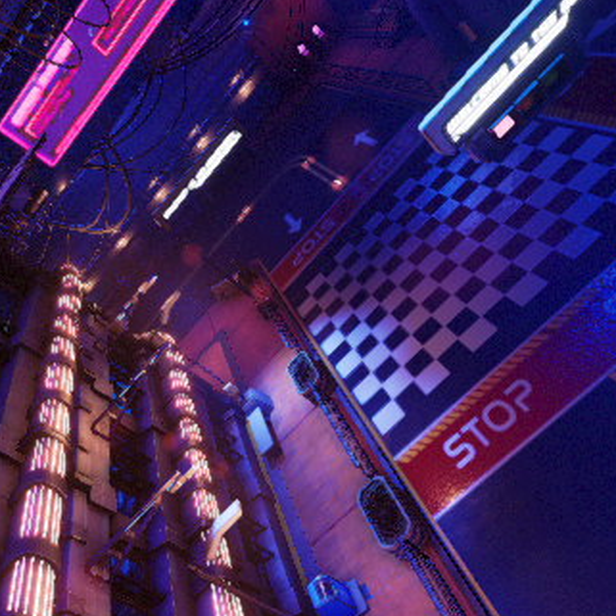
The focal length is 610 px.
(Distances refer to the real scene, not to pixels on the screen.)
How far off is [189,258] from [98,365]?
26.2 meters

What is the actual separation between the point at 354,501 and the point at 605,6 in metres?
20.4

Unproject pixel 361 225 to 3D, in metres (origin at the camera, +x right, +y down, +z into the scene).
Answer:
(2.16, -3.53, 28.92)

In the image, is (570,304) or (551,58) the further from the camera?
(570,304)

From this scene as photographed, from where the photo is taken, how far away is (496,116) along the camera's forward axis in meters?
13.5

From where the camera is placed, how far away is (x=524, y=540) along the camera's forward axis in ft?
47.2

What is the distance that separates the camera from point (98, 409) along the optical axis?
54.2 ft

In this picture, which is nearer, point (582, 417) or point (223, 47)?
point (582, 417)

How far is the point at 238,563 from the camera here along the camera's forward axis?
15202mm

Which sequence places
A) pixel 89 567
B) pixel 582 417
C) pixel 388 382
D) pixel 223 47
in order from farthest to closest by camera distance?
pixel 223 47 > pixel 388 382 > pixel 582 417 > pixel 89 567

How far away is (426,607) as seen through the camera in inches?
575

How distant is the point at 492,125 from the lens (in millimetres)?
13391

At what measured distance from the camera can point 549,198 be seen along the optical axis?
2128 cm

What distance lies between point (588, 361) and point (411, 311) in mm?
7014

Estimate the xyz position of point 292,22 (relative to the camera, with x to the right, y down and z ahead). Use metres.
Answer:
(-1.59, -20.35, 47.48)

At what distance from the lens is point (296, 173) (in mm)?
38734

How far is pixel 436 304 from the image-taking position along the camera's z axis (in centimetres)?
2183

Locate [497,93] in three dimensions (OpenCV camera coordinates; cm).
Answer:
(354, -408, 1334)

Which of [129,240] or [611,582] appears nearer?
[611,582]

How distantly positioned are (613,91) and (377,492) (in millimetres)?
15163

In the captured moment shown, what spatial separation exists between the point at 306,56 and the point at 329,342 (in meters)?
30.3

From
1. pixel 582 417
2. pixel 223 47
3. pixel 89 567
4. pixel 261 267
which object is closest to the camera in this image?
pixel 89 567

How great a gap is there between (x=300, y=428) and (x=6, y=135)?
1606cm
